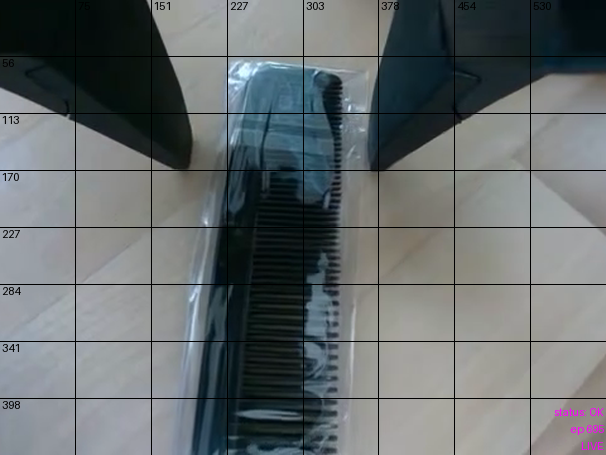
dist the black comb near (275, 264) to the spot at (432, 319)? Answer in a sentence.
In the real scene, the black comb near (275, 264) and the spot at (432, 319) are separated by 3.6 cm, point to point.
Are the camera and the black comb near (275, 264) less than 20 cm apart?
yes
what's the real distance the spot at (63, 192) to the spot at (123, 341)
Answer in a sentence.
The estimated distance from the spot at (123, 341) to the spot at (63, 192) is 4.2 cm.
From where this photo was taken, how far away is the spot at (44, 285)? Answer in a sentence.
The distance from the camera to the spot at (44, 285) is 9.5 cm.
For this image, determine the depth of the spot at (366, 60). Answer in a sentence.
The distance from the camera to the spot at (366, 60) is 11.5 cm.
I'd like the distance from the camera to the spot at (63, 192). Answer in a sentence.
In this image, the depth of the spot at (63, 192) is roughly 10.4 cm.
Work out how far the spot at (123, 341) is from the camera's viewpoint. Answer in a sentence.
The spot at (123, 341) lies at roughly 9.0 cm from the camera.
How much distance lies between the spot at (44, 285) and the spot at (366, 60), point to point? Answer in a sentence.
The segment joining the spot at (44, 285) and the spot at (366, 60) has a length of 10.0 cm.
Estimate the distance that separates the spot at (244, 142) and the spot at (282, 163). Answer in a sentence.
The estimated distance from the spot at (282, 163) to the spot at (244, 142) is 1.1 cm.
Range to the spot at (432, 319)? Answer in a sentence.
The spot at (432, 319) lies at roughly 8.8 cm from the camera.
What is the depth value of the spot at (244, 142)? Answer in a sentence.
In this image, the depth of the spot at (244, 142) is roughly 9.8 cm.
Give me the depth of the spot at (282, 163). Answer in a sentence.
Relative to the camera, the spot at (282, 163) sits at a depth of 9.6 cm.
